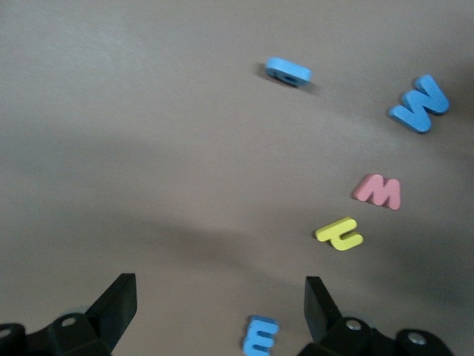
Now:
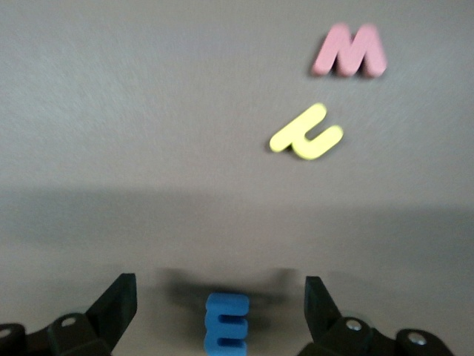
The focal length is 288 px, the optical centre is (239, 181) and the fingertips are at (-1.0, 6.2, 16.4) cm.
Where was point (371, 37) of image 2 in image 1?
[395, 188]
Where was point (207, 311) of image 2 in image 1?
[251, 327]
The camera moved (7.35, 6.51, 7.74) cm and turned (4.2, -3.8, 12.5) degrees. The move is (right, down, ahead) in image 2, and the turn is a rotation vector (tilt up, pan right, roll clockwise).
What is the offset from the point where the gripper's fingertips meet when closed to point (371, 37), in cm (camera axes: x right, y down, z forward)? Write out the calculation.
Same point in image 1: (395, 188)
Lens distortion: small
With the camera's turn undone = (395, 188) rotated by (-4.2, 3.8, -12.5) degrees = (421, 172)
Parallax in y = 172 - 37 = 135 px
Pixels from centre = 172 - 181 = -9 px
Depth = (focal length * move down - pixels from centre * move ahead) / parallax = (288 * 6.51 - (-9) * 7.74) / 135 = (1874.88 - (-69.66)) / 135 = 1944.54 / 135 = 14.4 cm
Right of the camera = (x - centre x) * depth / focal length = (371 - 239) * 14.4 / 288 = 6.6 cm
Down from the camera = (y - centre y) * depth / focal length = (37 - 181) * 14.4 / 288 = -7.2 cm
Offset = (right, down, depth) - fingertips = (6.6, -7.2, 14.4) - (-1.0, 6.2, 16.4) = (7.6, -13.4, -2.0) cm
Between the fingers? no
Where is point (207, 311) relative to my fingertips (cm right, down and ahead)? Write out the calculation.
Same point in image 1: (251, 327)
Lens distortion: small
With the camera's turn undone = (251, 327) rotated by (-4.2, 3.8, -12.5) degrees = (306, 347)
Parallax in x = 306 - 207 = 99 px
Pixels from centre = 306 - 239 = 67 px
Depth = (focal length * move right - pixels from centre * move ahead) / parallax = (288 * 7.35 - 67 * 7.74) / 99 = (2116.8 - 518.58) / 99 = 1598.22 / 99 = 16.1 cm
Right of the camera = (x - centre x) * depth / focal length = (207 - 239) * 16.1 / 288 = -1.8 cm
Down from the camera = (y - centre y) * depth / focal length = (311 - 181) * 16.1 / 288 = 7.3 cm
Offset = (right, down, depth) - fingertips = (-1.8, 7.3, 16.1) - (-1.0, 6.2, 16.4) = (-0.8, 1.1, -0.3) cm
Between the fingers? maybe
